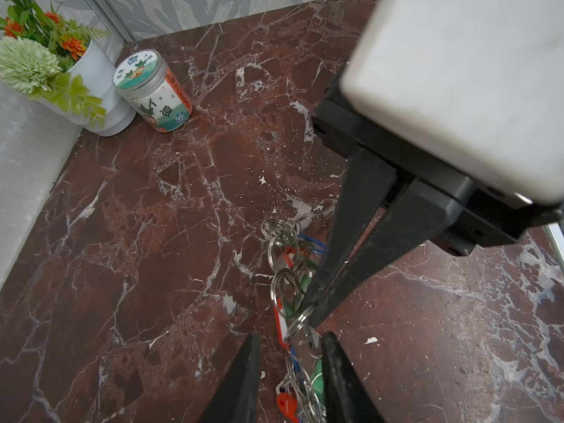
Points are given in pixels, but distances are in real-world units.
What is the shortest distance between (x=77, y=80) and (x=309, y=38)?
1.222 ft

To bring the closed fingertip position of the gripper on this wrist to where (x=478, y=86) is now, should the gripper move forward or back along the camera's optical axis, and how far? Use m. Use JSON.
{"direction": "back", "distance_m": 0.049}

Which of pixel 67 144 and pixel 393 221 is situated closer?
pixel 393 221

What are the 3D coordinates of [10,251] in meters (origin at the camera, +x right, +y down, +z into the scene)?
(-0.443, 0.061, 0.408)

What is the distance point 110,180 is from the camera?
415mm

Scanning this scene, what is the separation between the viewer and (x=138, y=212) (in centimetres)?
37.1

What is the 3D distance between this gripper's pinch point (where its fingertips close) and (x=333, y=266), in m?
0.036

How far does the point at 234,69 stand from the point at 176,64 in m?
0.148

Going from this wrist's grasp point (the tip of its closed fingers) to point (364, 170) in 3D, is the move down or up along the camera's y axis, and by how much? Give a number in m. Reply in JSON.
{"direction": "up", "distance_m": 0.067}

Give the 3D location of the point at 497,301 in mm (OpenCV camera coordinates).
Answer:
(207, 81, 219)

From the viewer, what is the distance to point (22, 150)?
0.442 m

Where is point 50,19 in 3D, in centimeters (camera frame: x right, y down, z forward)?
(-33.1, -25.6, 35.3)

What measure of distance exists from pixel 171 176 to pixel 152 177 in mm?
36

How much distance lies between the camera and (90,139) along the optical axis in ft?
1.558

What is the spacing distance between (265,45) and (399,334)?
50.4 centimetres

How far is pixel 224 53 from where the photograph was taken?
489mm

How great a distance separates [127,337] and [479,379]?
372 mm

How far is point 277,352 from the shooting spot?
0.814 feet

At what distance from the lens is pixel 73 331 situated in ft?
1.040

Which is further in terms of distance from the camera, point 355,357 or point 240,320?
point 240,320

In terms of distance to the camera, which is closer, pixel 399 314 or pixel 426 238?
pixel 426 238

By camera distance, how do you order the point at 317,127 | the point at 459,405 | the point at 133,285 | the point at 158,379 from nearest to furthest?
the point at 317,127 → the point at 459,405 → the point at 158,379 → the point at 133,285

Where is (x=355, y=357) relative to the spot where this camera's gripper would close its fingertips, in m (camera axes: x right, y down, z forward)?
(0.069, 0.083, 0.135)

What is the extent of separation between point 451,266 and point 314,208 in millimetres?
159

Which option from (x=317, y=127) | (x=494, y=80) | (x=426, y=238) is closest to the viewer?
(x=494, y=80)

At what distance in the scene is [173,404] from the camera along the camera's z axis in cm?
25.3

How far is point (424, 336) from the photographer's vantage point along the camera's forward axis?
222mm
